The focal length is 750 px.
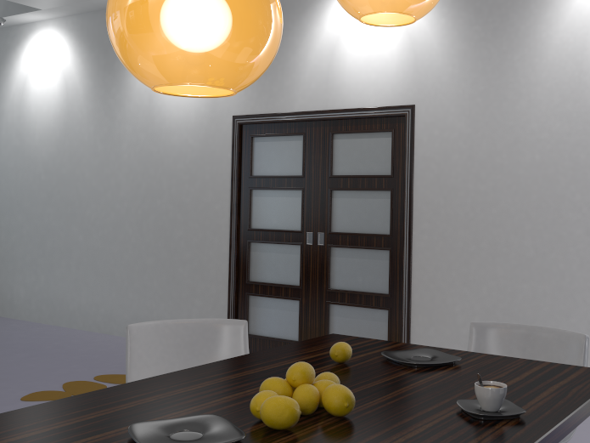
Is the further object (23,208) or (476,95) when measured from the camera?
(23,208)

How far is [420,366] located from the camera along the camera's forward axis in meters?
2.44

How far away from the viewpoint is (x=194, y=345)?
3.22 metres

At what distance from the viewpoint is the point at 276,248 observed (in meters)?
6.33

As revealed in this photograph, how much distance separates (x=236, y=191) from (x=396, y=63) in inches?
71.4

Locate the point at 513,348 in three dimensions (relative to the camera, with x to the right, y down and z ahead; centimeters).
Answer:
(94, 54, 322)

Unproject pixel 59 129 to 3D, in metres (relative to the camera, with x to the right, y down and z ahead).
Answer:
(-2.45, -0.96, 7.93)

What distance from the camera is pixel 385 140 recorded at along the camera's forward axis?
571cm

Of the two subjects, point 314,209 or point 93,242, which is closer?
point 314,209

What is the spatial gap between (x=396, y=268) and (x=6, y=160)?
4.94 metres

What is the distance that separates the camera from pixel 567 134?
16.0ft

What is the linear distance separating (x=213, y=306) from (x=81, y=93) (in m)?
2.73

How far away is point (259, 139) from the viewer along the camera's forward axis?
643 centimetres

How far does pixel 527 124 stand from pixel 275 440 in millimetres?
3893

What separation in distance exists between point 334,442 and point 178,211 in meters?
5.42

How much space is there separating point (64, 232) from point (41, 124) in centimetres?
121

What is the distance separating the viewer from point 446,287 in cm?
539

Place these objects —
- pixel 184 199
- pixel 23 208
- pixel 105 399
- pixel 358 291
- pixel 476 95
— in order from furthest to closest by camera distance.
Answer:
pixel 23 208, pixel 184 199, pixel 358 291, pixel 476 95, pixel 105 399

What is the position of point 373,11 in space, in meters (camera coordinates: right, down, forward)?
(0.23, -0.60, 2.14)

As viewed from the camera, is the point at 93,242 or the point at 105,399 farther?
the point at 93,242

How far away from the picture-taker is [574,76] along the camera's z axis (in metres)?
4.84

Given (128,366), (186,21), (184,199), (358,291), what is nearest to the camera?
(186,21)

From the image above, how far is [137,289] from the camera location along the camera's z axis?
7.24m
